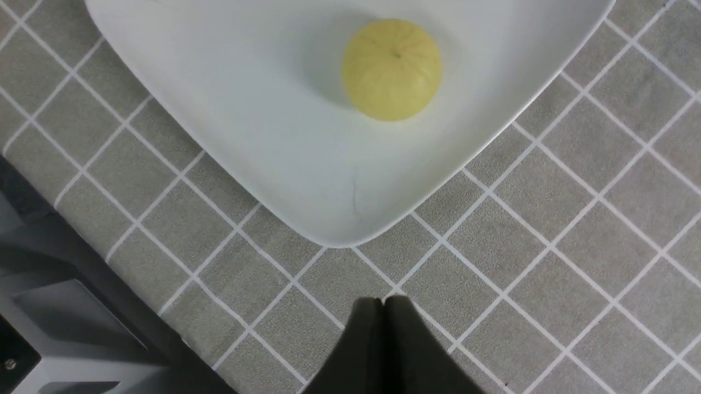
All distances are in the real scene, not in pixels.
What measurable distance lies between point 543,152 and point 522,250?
6.0cm

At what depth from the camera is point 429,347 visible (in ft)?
0.299

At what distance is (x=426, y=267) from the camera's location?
0.302 metres

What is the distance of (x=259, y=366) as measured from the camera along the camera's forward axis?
1.014 feet

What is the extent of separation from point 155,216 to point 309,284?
0.355ft

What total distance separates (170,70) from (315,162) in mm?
106

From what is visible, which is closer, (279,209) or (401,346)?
(401,346)

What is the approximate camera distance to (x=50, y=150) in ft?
1.068

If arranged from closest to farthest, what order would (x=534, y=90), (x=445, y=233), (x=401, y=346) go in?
(x=401, y=346)
(x=534, y=90)
(x=445, y=233)

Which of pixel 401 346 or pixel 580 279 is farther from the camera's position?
pixel 580 279

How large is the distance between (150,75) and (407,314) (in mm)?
262

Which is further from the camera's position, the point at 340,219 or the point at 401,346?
the point at 340,219

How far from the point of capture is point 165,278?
31.6cm

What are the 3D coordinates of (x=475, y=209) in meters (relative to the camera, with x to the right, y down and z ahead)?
(0.070, 0.002, 0.301)

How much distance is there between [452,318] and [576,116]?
142 millimetres

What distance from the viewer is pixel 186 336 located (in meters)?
0.314

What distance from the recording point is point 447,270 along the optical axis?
0.989ft

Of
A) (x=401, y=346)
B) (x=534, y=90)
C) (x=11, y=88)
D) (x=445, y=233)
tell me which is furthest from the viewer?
(x=11, y=88)

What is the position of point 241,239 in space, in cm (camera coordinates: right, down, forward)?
(-7.5, 2.1, 31.2)

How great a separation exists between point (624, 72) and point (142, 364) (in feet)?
1.407

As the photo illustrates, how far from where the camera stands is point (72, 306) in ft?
1.427

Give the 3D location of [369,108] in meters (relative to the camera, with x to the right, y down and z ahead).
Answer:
(0.005, -0.053, 0.267)

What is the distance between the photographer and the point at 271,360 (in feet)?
1.013
